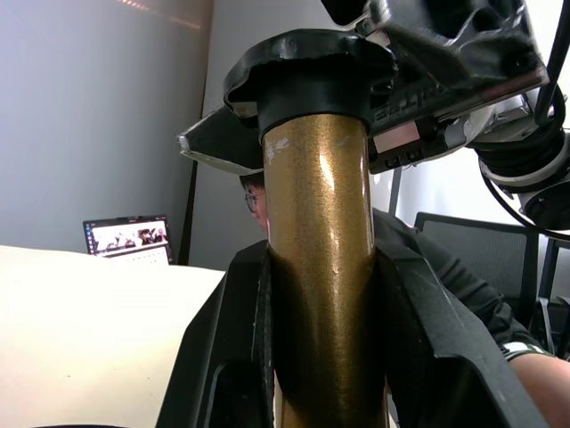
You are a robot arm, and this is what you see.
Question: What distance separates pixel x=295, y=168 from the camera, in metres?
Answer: 0.079

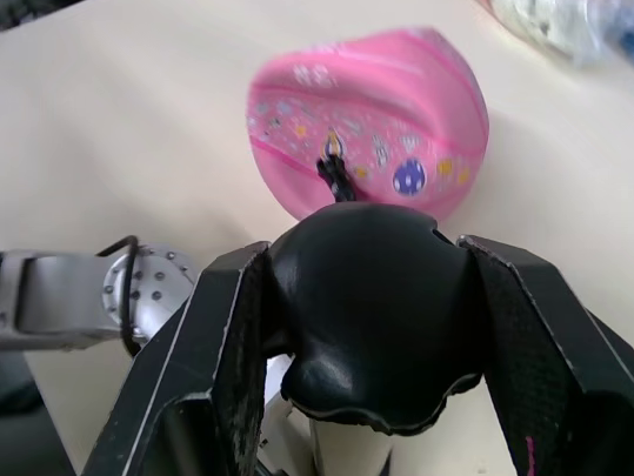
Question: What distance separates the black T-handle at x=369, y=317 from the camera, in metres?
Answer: 0.077

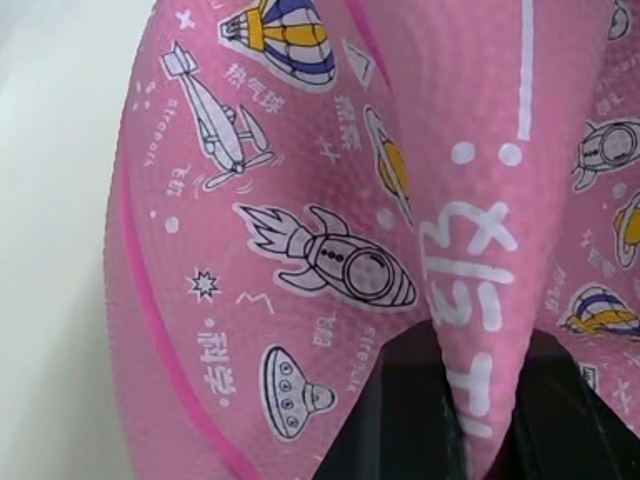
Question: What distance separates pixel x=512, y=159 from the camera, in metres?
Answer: 0.061

